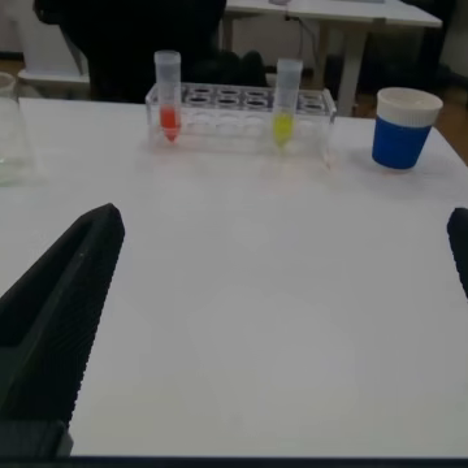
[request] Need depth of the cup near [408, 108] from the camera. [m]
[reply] 0.494 metres or so.
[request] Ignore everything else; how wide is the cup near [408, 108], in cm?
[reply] It's about 6.4 centimetres across.
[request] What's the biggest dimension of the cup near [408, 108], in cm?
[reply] I'd put the cup near [408, 108] at 10.0 centimetres.
